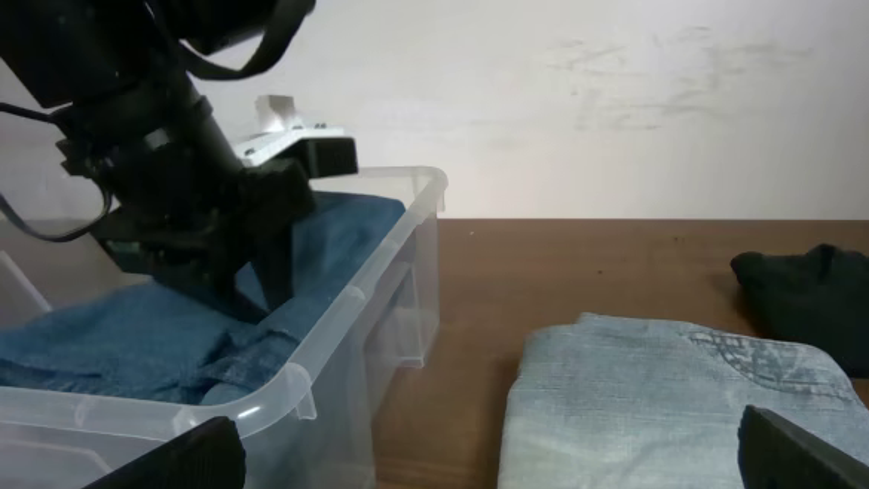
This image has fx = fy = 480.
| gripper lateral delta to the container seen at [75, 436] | 6.5 inches to the left |
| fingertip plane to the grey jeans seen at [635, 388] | 5.8 inches |
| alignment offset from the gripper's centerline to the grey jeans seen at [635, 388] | 3.6 inches to the right, then 4.2 inches down |
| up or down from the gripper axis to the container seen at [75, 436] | down |
